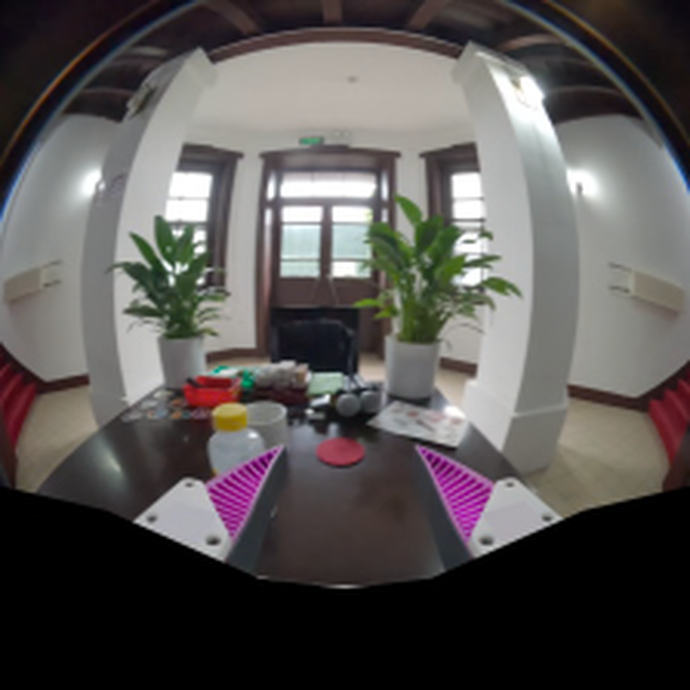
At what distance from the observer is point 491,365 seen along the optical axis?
1.39m

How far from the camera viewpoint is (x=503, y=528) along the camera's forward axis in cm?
6.1

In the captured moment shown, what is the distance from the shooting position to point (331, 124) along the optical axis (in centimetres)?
274.5

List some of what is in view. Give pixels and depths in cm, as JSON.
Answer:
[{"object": "dark teapot-like vessel", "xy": [358, 401], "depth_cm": 59.2}, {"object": "white pillar", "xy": [531, 263], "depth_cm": 97.7}, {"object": "bottle", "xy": [232, 442], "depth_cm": 24.9}, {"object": "dark table", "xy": [340, 525], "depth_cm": 29.5}, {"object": "small red disc", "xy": [340, 454], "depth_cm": 46.4}, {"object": "dark wooden door", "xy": [324, 232], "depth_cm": 356.8}]

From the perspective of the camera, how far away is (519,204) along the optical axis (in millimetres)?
981

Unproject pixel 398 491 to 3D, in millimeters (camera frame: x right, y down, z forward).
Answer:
(81, 226, 364)

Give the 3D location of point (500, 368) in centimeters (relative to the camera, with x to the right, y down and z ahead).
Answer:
(84.2, 13.1, 129.3)

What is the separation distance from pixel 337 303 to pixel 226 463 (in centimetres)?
364.3

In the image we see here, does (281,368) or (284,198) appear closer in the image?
(281,368)

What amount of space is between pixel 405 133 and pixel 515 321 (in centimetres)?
336.3

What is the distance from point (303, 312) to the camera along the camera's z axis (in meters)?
1.29

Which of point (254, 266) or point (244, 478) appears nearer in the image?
point (244, 478)

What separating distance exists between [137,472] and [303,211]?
383.4 centimetres

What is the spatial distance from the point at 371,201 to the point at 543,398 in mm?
3396

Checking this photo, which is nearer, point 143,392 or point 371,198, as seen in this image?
point 143,392

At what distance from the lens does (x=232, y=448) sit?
0.807 ft

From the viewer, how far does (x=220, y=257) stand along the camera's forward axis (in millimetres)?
3158

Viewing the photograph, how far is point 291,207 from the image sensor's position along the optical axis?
347.1 centimetres
